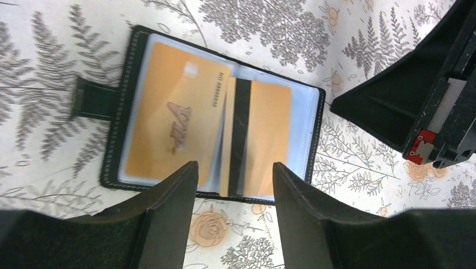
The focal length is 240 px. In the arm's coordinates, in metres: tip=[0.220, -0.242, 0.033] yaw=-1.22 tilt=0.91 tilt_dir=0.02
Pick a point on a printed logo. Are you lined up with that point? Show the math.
Printed logo: at (181, 128)
Where the gripper would land if it went straight down: (223, 162)
Offset right in the image ~ -0.030 m
Offset up in the image ~ 0.024 m
Image right, in the arm's axes = (cos(yaw), sin(yaw)) = (cos(-1.22), sin(-1.22)) = (0.344, -0.939)
Image up, in the arm's axes = (-sin(yaw), cos(yaw)) = (0.939, 0.344)
Move = offset right * image right + offset up * image up = -0.030 * (0.344, -0.939) + 0.024 * (0.939, 0.344) = (0.012, 0.036) m
Target = tip + move = (0.220, -0.242) + (0.012, 0.036) = (0.232, -0.206) m
Distance to move = sqrt(0.012**2 + 0.036**2) = 0.038 m
Lined up (within 0.02 m)? 0.038 >= 0.02, so no
